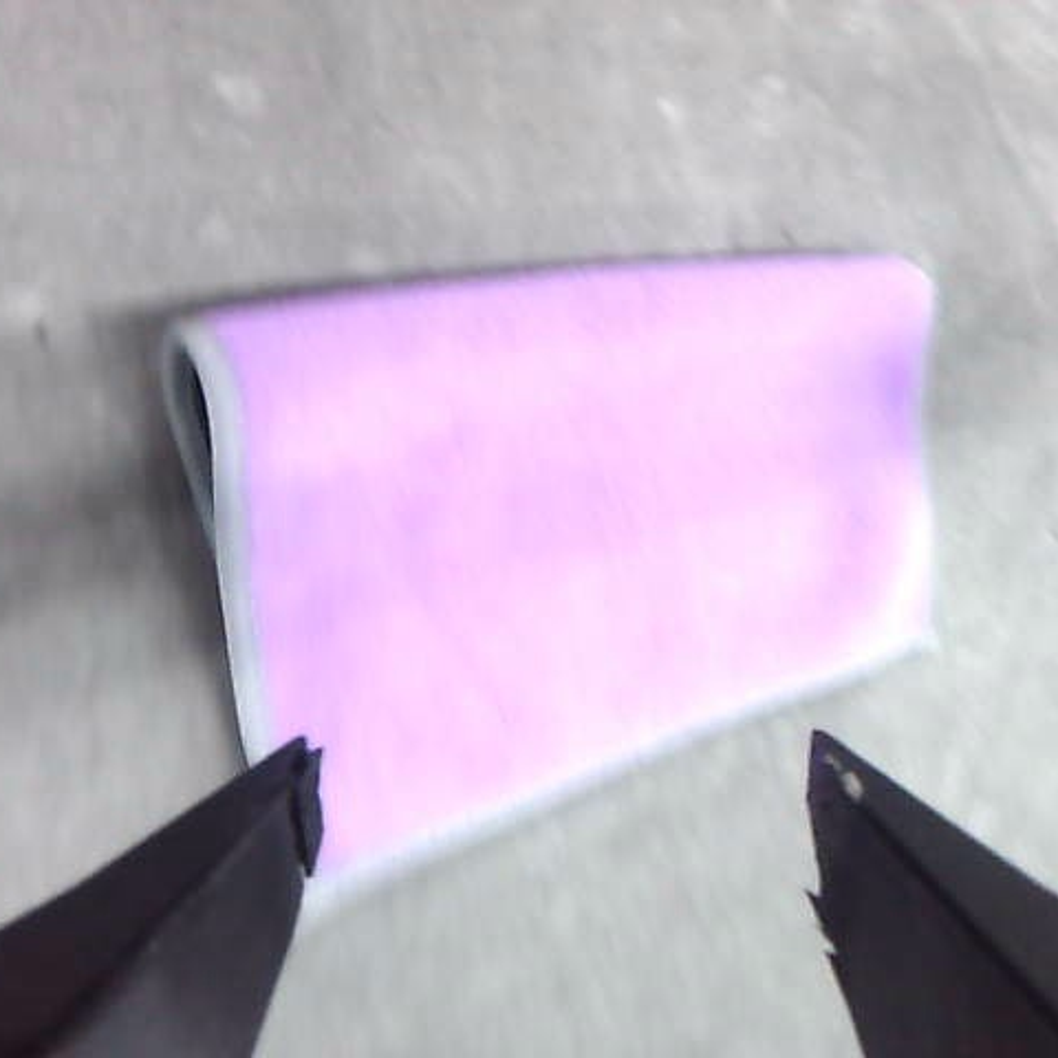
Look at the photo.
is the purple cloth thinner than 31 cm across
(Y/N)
Y.
